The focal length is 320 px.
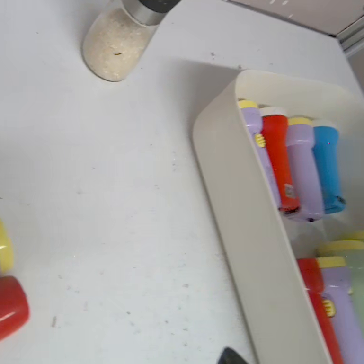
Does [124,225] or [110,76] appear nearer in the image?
[124,225]

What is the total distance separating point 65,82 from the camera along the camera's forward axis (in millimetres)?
315

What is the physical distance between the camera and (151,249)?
0.313 meters

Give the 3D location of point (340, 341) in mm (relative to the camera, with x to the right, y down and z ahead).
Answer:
(149, 151, 389)

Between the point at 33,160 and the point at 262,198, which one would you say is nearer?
the point at 33,160

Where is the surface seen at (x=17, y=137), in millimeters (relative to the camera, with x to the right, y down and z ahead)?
(-145, -38, 259)

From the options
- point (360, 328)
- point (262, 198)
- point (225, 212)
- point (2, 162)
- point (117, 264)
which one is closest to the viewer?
point (2, 162)

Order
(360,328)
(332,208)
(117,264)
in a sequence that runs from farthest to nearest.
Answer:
(332,208) > (360,328) > (117,264)

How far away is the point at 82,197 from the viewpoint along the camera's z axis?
28.3 cm

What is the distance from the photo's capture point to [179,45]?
459 mm

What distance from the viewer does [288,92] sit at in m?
0.452

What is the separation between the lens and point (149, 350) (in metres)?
0.276

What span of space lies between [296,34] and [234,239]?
19.05 inches

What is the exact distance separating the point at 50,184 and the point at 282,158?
0.284 meters

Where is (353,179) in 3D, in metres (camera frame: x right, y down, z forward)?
(0.213, -0.003, 0.520)

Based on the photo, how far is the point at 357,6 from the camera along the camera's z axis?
0.781m

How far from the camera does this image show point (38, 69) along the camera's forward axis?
298mm

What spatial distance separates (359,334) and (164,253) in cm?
22.0

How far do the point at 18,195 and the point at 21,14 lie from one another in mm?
194

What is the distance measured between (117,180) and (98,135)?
48mm

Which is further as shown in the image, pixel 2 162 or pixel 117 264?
pixel 117 264

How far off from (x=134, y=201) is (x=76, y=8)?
0.229m

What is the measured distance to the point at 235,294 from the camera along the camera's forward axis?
362 millimetres
